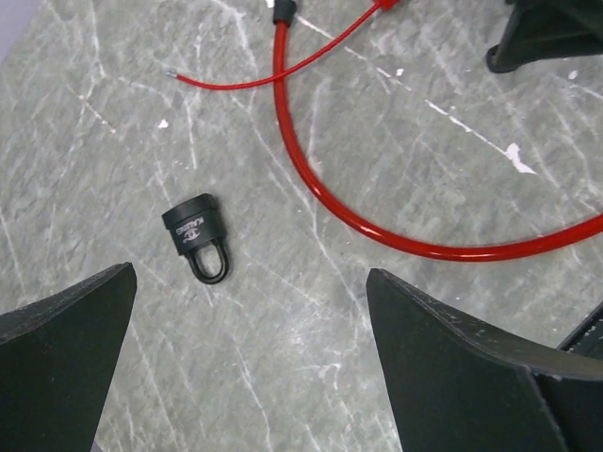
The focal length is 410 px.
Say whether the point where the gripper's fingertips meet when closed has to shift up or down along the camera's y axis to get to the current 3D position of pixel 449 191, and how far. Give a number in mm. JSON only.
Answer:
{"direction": "up", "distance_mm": 49}

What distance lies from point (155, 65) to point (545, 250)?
44.0 centimetres

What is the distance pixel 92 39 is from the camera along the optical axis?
48.9cm

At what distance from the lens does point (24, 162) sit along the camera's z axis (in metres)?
0.50

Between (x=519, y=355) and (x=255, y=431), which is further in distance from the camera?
(x=255, y=431)

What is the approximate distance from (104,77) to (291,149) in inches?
10.44

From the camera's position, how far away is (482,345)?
0.08 m

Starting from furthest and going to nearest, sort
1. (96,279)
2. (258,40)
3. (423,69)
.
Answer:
1. (258,40)
2. (423,69)
3. (96,279)

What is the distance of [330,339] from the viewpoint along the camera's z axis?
39.1cm

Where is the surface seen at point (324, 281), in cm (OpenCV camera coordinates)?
(2.1, 5.3, 39.8)

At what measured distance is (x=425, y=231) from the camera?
0.38 metres

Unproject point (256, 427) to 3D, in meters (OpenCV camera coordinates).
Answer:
(-0.045, 0.201, 0.399)

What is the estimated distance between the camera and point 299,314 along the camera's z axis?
40.0cm

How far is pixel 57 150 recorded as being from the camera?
1.593 ft

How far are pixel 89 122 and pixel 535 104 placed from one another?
47.6 cm

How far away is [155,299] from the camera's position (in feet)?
1.43

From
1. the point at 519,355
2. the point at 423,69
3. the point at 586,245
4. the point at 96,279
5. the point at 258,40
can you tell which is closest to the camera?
the point at 519,355

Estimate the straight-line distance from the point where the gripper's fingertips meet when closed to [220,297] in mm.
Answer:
285

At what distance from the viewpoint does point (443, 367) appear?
89mm

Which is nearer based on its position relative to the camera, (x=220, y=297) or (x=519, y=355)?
(x=519, y=355)

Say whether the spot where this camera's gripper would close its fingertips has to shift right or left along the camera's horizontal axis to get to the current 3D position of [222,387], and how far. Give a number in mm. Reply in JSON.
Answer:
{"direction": "left", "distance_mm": 62}

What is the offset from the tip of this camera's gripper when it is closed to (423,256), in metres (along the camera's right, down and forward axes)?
(0.128, 0.009, 0.227)

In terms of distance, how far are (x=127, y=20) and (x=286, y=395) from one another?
0.47 m

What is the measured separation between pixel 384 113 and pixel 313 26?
0.12 meters

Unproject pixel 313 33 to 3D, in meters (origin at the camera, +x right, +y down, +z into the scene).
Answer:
(0.011, -0.200, 0.423)

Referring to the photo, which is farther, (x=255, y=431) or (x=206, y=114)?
(x=206, y=114)

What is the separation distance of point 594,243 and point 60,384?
0.40m
